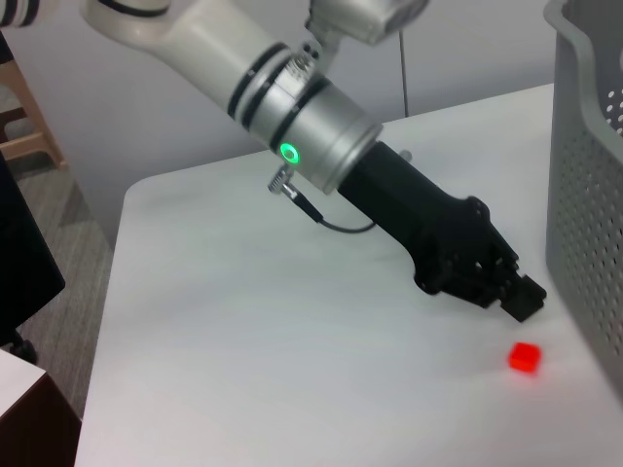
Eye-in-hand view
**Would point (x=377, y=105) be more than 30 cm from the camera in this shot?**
yep

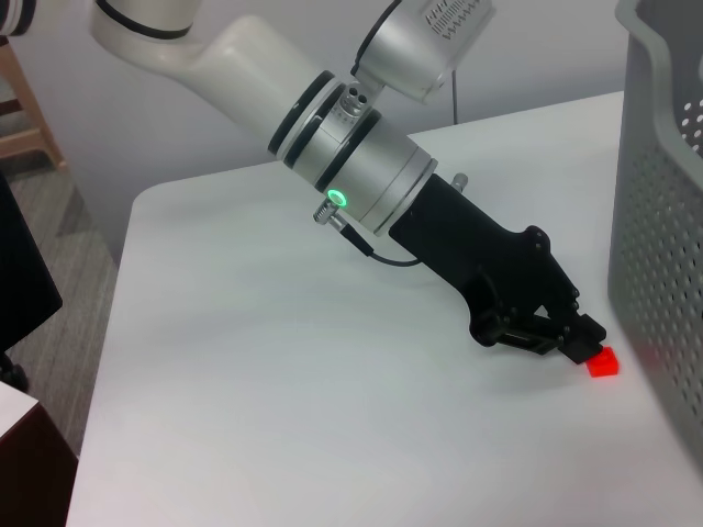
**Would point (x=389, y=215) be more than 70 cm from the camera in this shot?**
nope

